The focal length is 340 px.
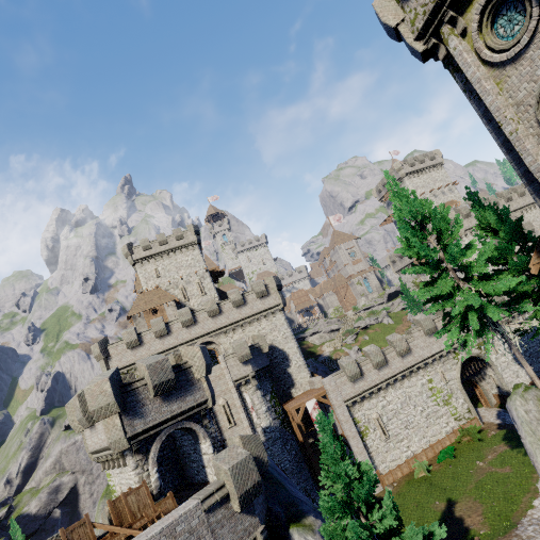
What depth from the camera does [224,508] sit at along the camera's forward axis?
14.7 metres

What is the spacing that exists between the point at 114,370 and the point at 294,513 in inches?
471

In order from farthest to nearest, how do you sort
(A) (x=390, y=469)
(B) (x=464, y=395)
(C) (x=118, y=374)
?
(B) (x=464, y=395)
(A) (x=390, y=469)
(C) (x=118, y=374)

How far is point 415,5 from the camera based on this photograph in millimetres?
14543

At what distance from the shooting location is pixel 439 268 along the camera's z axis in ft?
60.3

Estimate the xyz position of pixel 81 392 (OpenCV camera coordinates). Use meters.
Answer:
(-10.26, 6.70, 19.18)

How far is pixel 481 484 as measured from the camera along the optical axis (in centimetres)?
2536

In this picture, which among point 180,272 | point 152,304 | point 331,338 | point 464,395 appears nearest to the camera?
point 464,395

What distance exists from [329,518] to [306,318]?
6518 cm

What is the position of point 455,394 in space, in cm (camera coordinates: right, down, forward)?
(1941, 1304, 3485)

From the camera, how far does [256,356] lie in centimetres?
3583

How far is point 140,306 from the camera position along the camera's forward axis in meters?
49.2

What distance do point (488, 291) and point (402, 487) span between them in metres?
22.6

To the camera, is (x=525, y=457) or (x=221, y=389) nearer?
(x=525, y=457)

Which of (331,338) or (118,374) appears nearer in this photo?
(118,374)

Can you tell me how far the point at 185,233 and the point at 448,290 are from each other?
4433 centimetres

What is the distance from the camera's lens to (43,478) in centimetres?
6824

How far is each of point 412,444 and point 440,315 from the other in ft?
44.5

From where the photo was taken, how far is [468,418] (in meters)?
34.3

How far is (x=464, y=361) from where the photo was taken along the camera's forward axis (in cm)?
3676

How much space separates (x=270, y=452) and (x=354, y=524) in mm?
22317

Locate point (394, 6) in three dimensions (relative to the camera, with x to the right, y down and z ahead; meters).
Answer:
(5.80, -12.19, 15.46)

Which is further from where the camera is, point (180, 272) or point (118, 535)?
point (180, 272)
